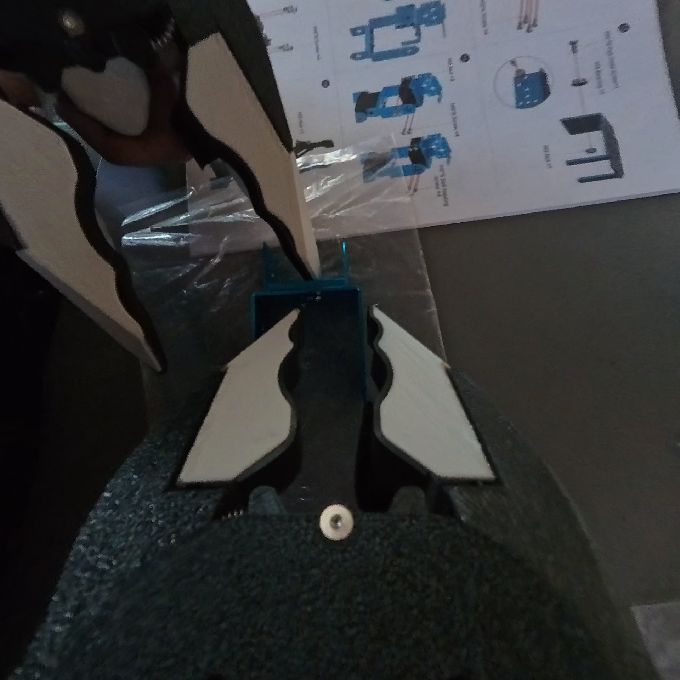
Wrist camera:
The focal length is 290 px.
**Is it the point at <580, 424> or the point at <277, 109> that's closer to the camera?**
the point at <277, 109>

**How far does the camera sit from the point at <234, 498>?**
about 6.3 cm

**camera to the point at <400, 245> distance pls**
about 16.6 cm

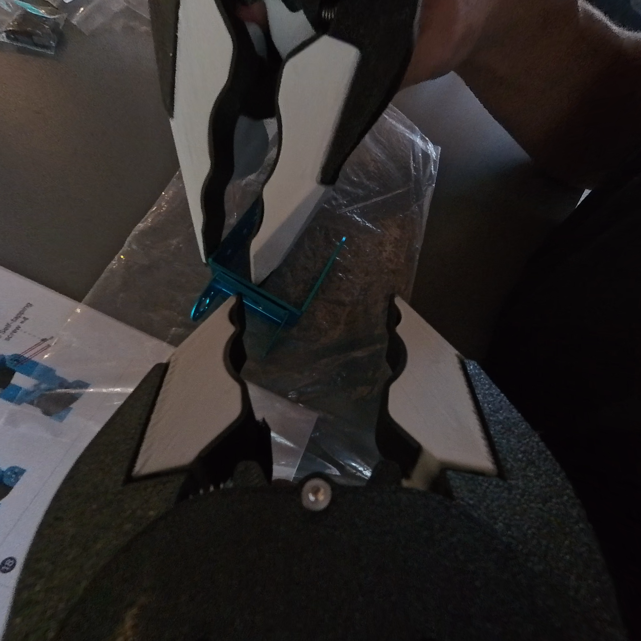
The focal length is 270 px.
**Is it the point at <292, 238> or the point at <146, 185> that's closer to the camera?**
the point at <292, 238>

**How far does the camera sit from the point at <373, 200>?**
about 20.9 cm

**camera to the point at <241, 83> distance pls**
about 10.6 cm

